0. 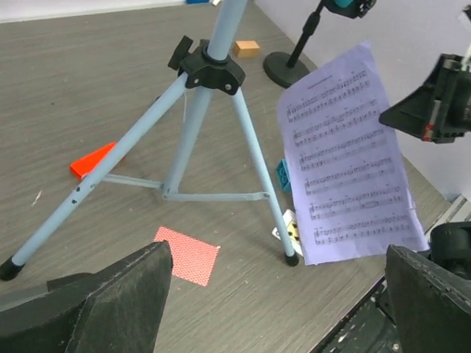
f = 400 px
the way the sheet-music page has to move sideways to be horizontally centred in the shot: left.
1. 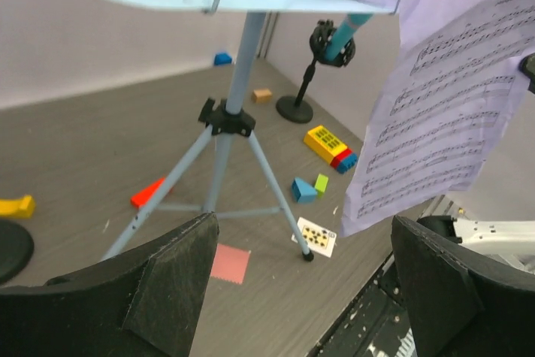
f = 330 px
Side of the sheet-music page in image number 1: right.
